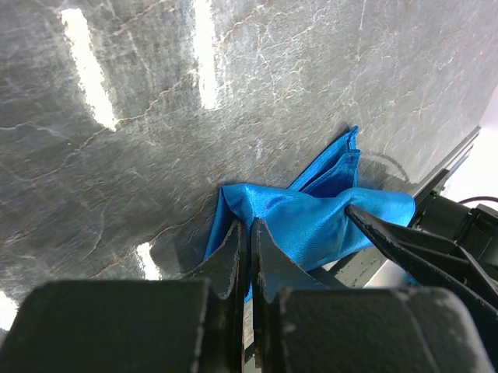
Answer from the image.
What is the projected distance from the fingertips to the cloth at (308, 223) along the approach direction? I need it in cm. A rough figure will do. Don't use digits.
Answer: two centimetres
Am I to the right of the cloth at (308, 223), meaning I should slide left?
Answer: no
